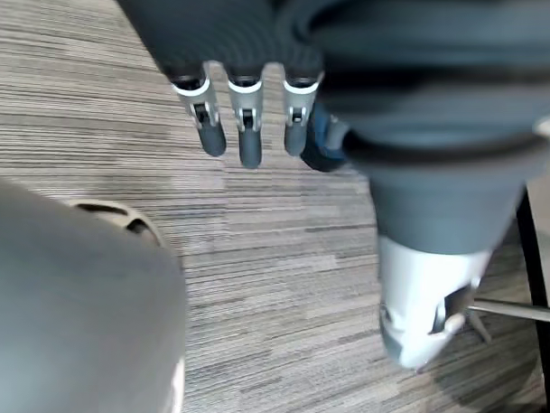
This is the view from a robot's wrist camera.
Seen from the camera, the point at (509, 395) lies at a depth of 34 in.
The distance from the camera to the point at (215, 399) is 21 in.
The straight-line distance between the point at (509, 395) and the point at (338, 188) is 36 in.
